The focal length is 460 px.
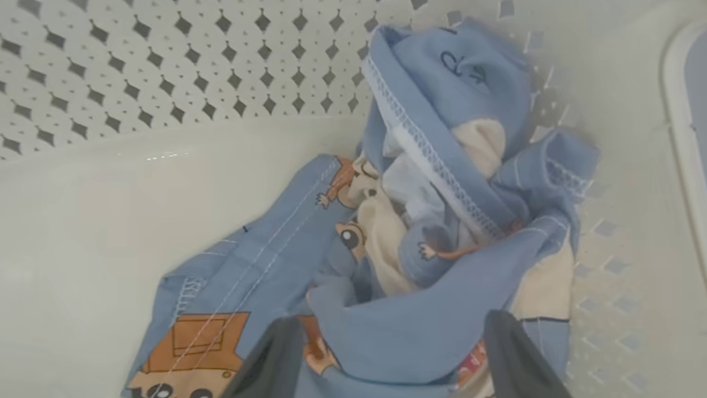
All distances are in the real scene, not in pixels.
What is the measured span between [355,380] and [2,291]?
16.5cm

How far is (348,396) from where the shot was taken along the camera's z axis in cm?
11.4

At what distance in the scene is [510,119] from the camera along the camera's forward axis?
4.67 inches

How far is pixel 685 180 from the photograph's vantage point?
0.101 meters

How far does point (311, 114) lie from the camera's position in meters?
0.188

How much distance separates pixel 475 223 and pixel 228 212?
12.2 centimetres

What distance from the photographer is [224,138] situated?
0.642ft

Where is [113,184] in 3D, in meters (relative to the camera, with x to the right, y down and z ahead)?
(-0.097, -0.005, 0.199)

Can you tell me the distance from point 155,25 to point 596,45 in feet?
0.395

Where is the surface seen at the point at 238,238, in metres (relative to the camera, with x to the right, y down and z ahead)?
(-0.048, 0.018, 0.199)

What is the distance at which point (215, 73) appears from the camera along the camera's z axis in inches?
6.46

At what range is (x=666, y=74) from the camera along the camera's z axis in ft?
0.324

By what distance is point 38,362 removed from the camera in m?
0.192

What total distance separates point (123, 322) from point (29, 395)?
0.045 meters

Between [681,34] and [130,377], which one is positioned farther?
[130,377]

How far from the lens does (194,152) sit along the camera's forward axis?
0.198 m

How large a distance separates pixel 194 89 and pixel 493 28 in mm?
102

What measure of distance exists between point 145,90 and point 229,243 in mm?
68

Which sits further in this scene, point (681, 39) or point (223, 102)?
point (223, 102)

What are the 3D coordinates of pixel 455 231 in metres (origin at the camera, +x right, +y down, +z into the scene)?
(0.026, 0.008, 0.113)

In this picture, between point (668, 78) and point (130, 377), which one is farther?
point (130, 377)
